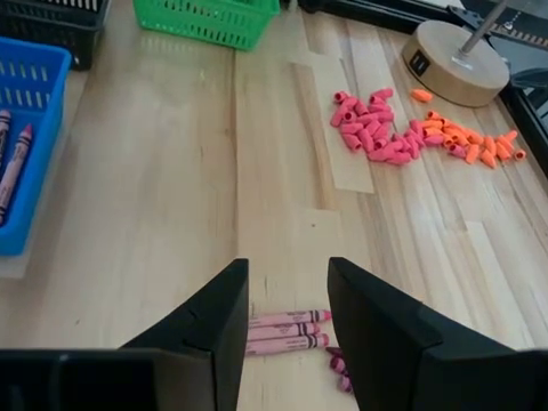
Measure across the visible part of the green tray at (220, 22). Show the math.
Real size ≈ 13.2 cm
Edge pixels: (142, 25), (266, 25)
Size in the image = 266 - 142 = 124 px
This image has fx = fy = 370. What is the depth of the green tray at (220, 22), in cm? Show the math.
Distance = focal length · real size / size in the image = 370 · 13.2 / 124 = 39.4 cm
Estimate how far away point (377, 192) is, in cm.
35.5
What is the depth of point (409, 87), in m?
0.469
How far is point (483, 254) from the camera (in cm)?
35.0
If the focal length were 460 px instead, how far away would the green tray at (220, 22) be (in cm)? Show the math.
Distance = focal length · real size / size in the image = 460 · 13.2 / 124 = 49.0 cm
